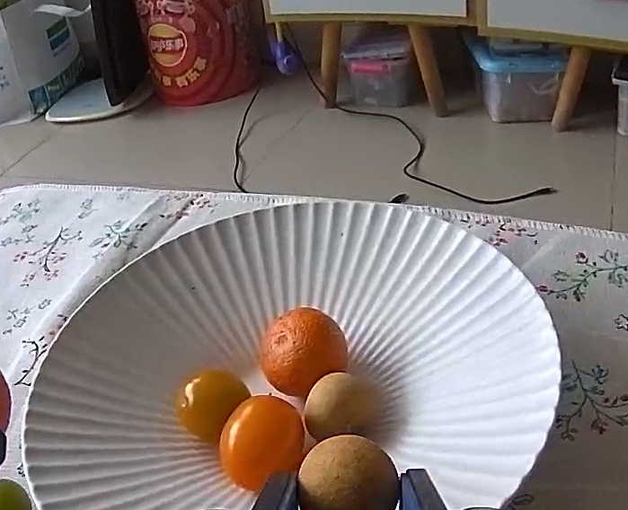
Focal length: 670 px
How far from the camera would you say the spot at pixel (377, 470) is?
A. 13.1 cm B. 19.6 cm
A

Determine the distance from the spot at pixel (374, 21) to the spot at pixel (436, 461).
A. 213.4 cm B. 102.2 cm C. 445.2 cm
B

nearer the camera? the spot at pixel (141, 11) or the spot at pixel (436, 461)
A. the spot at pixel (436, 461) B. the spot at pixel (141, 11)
A

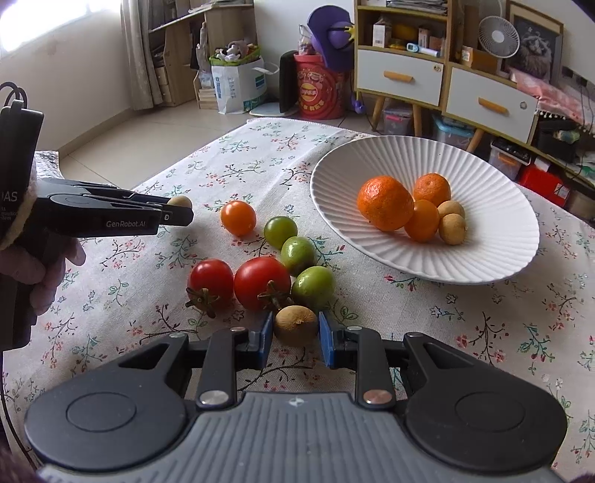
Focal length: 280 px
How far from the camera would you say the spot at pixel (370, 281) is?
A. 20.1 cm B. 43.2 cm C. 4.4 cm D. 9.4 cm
A

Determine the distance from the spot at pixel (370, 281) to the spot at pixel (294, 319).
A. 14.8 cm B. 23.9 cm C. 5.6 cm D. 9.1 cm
D

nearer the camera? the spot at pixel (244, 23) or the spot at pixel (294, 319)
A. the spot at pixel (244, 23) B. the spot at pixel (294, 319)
B

